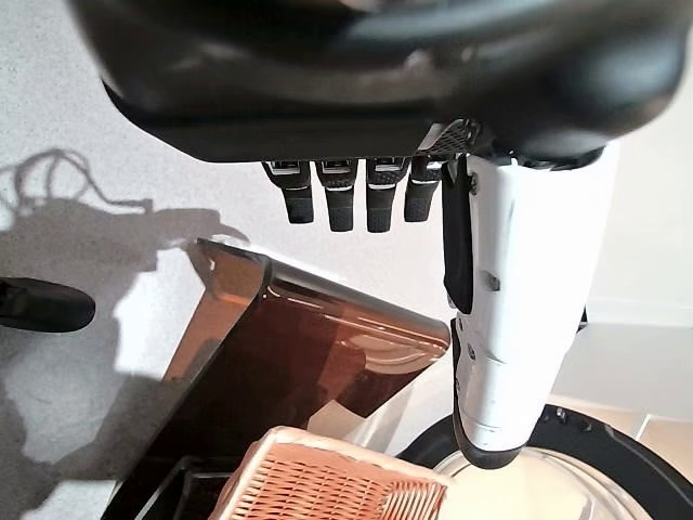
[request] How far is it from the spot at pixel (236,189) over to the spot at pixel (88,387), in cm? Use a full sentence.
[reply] Going straight from the spot at pixel (236,189) to the spot at pixel (88,387) covers 37.3 centimetres.
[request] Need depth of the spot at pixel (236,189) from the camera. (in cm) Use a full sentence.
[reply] The camera sees the spot at pixel (236,189) at a depth of 63.2 centimetres.
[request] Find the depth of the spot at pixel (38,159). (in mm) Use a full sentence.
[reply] The range from the camera to the spot at pixel (38,159) is 469 millimetres.
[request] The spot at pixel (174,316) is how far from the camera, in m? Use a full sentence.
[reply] From the lens, the spot at pixel (174,316) is about 0.571 metres away.
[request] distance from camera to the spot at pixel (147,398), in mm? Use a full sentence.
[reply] The camera is separated from the spot at pixel (147,398) by 546 millimetres.
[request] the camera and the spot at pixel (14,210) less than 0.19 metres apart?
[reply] no
